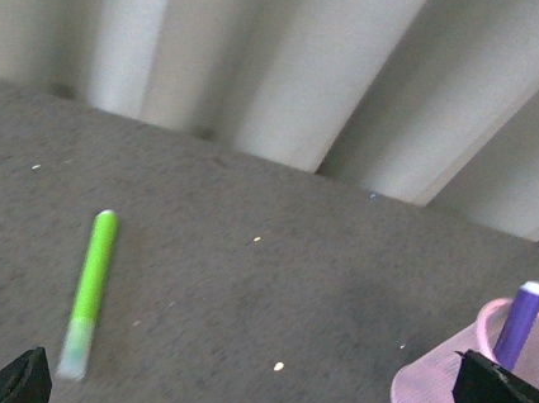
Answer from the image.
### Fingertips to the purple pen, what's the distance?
approx. 0.293m

